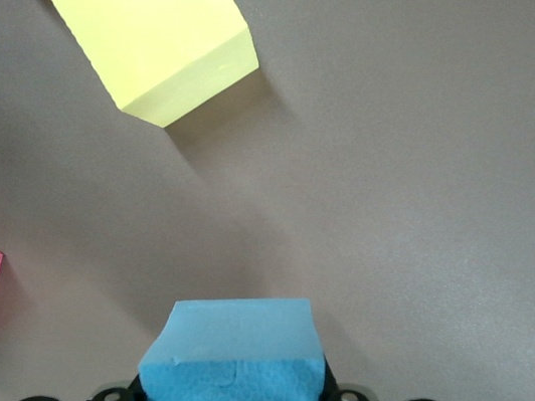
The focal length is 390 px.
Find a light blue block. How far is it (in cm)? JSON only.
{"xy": [231, 373], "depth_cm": 11.6}
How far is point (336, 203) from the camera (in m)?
0.214
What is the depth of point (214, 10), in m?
0.148
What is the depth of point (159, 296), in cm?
22.8
